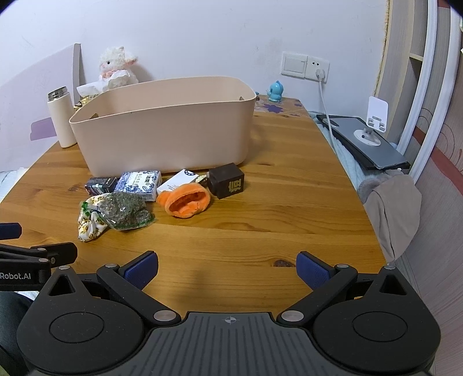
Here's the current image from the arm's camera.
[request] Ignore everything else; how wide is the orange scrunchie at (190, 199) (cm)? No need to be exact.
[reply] 4 cm
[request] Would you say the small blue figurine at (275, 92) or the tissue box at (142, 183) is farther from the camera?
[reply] the small blue figurine
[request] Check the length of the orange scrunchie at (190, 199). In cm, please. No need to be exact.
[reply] 6 cm
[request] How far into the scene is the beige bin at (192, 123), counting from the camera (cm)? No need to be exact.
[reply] 27 cm
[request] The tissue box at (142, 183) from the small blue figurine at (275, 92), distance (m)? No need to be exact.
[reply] 0.55 m
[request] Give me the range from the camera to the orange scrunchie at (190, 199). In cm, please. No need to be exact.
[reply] 28 cm
